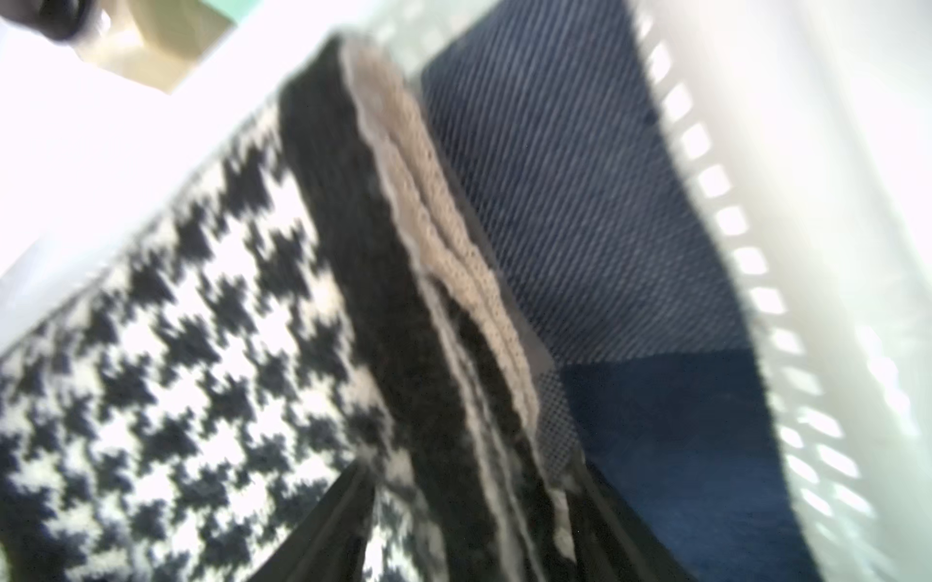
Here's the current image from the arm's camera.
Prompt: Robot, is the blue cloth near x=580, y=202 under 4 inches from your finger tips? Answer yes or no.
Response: yes

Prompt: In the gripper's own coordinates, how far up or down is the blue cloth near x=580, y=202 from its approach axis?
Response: 2.7 inches up

